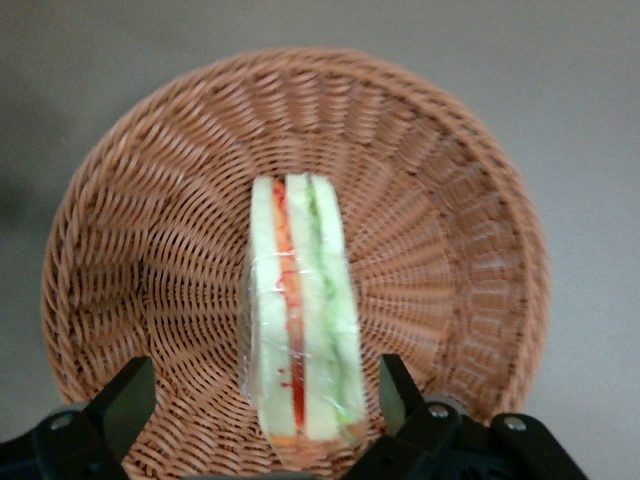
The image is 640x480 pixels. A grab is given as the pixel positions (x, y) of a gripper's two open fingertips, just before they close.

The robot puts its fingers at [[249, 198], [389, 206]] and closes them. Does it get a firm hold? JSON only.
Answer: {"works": false, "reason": "off_balance"}

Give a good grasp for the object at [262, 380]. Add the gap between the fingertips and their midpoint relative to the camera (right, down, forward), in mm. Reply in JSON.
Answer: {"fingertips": [[230, 301], [373, 290]], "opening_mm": 74, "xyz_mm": [-11, 26, 200]}

